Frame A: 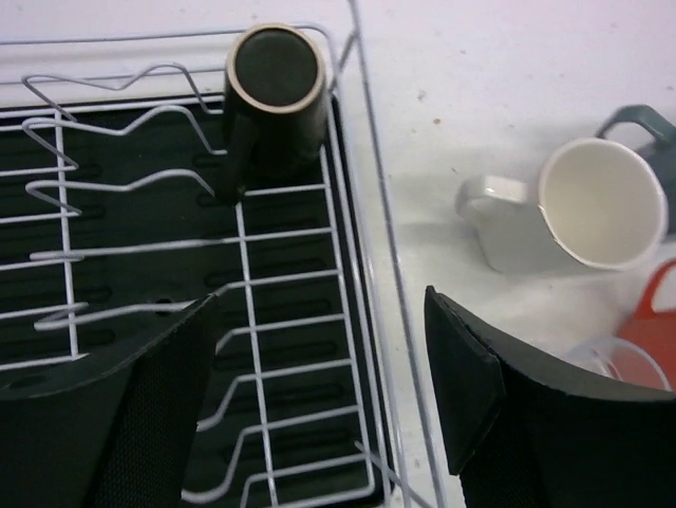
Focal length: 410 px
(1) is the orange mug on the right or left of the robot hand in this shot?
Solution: Right.
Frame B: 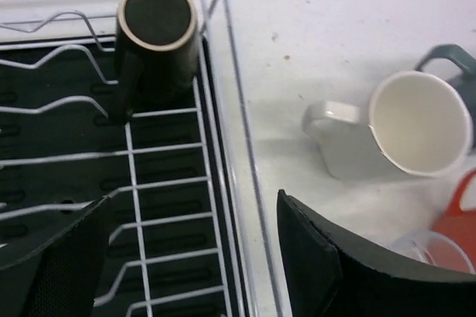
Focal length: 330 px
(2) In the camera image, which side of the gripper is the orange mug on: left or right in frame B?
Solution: Right.
